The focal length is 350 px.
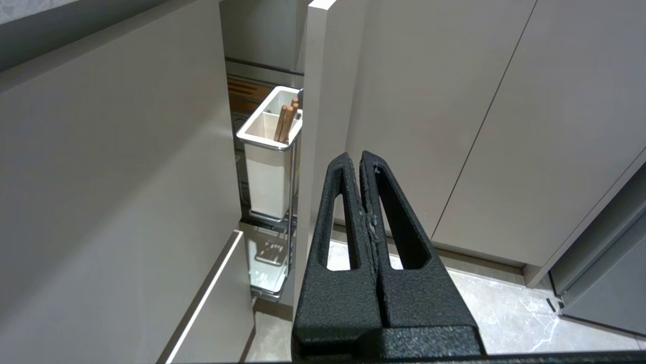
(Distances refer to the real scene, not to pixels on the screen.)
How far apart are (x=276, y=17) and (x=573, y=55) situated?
21.09 inches

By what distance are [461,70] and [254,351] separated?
795 millimetres

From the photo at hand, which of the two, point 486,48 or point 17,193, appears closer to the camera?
point 17,193

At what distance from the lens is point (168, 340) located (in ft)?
1.458

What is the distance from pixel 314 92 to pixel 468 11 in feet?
1.371

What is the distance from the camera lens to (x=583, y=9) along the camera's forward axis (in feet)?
1.859

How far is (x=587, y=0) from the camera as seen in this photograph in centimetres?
55.7

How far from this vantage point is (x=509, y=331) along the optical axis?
885 mm

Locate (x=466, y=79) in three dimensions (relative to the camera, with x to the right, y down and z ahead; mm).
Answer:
(285, -203, 693)

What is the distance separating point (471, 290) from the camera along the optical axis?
37.69 inches

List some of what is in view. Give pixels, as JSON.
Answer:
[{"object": "white drip tray", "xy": [267, 260]}, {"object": "panel", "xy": [323, 119]}]

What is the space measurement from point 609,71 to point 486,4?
0.258 metres

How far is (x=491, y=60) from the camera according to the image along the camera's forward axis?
0.656 metres

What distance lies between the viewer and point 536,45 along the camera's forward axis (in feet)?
2.036

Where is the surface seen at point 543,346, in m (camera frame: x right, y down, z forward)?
(0.559, 0.420, 0.872)

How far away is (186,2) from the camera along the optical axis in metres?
0.307

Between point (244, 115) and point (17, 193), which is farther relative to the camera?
point (244, 115)

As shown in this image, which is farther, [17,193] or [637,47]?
[637,47]
